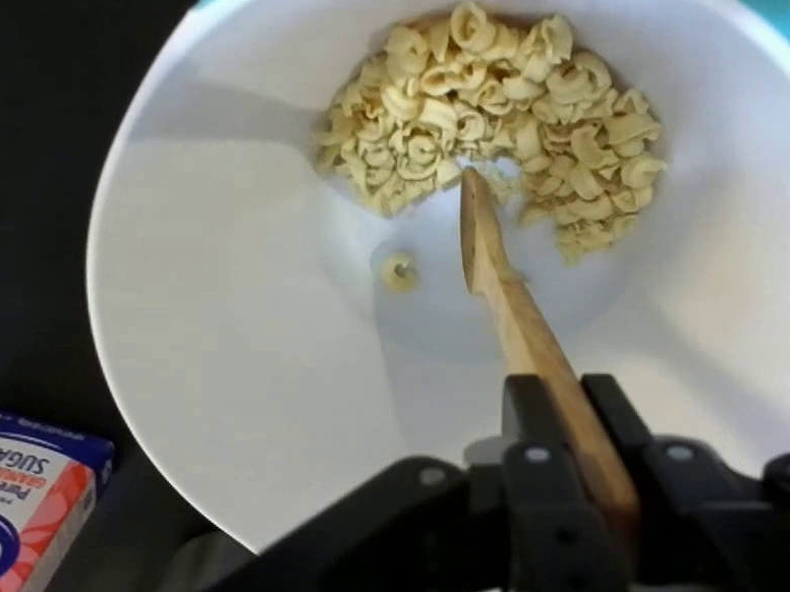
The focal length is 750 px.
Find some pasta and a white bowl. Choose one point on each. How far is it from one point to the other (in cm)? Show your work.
Pasta: pixel (482, 91), depth ≈ 31.9 cm
White bowl: pixel (295, 375), depth ≈ 38.3 cm
Gap in the image plane ≈ 15.4 cm
Depth gap = 38.3 − 31.9 = 6.4 cm
Distance = √(gap in the image plane² + depth gap²) = √(15.4² + 6.4²) = 16.7 cm
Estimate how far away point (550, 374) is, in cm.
16.9
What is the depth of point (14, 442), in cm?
51.3
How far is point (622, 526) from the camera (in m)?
0.128
